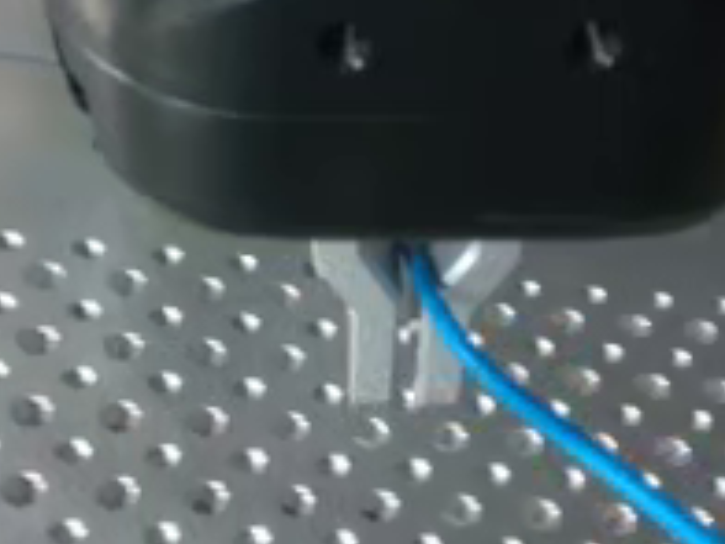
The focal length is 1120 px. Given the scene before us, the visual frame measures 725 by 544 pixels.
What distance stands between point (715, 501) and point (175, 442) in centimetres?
13.5

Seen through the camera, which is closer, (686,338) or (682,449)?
(682,449)

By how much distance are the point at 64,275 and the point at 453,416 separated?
0.339 feet

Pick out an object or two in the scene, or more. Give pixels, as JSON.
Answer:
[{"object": "blue cable", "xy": [638, 497]}]

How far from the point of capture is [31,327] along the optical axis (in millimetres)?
267

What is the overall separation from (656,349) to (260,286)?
0.110m

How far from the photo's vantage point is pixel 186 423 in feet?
0.858

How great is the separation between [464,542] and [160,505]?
0.230 ft

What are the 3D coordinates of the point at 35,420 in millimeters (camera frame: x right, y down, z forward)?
(-74, 34, 252)

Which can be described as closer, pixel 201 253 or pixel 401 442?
pixel 401 442

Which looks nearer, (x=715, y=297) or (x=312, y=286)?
(x=312, y=286)

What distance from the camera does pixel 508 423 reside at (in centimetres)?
28.3

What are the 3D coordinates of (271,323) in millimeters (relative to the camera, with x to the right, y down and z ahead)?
(-23, 13, 285)

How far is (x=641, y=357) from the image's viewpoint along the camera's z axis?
307mm

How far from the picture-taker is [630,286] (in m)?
0.324

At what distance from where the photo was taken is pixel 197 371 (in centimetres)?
27.0

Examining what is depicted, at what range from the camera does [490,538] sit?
0.260m

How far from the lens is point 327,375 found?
0.914 ft
